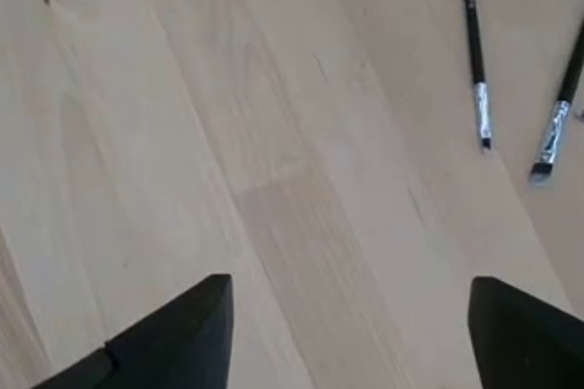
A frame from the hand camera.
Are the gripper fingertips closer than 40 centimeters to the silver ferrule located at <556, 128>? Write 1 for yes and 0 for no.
1
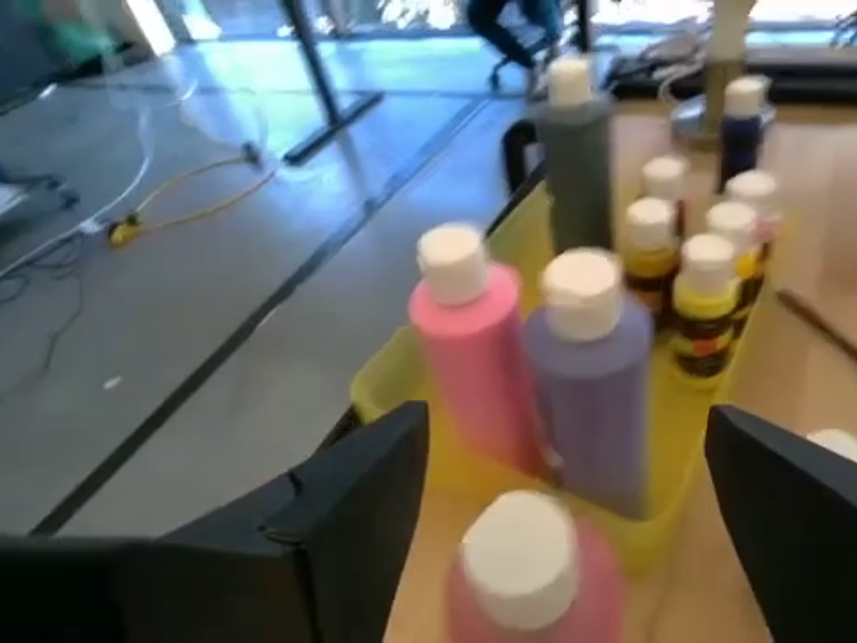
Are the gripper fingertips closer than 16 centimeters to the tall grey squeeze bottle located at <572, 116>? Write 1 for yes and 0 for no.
0
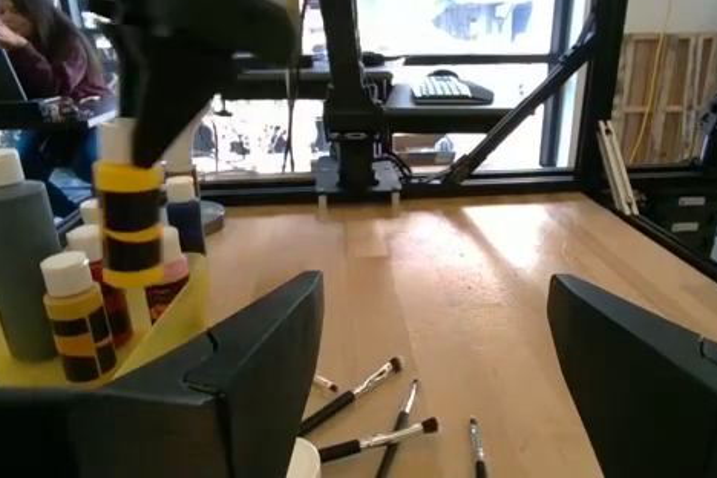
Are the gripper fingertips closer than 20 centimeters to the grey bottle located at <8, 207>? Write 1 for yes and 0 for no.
0
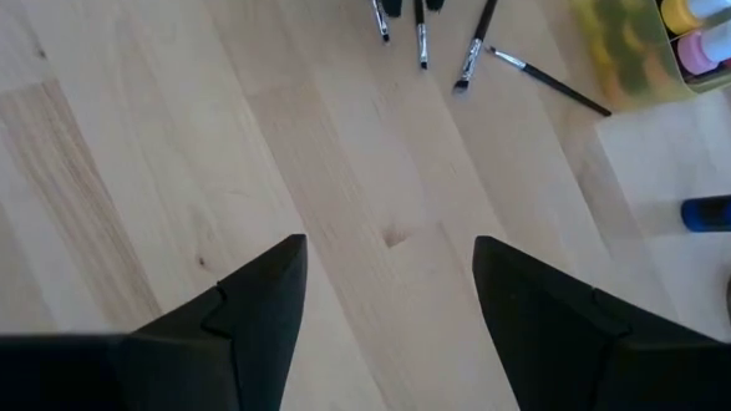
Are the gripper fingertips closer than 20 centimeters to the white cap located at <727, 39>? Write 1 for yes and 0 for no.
0
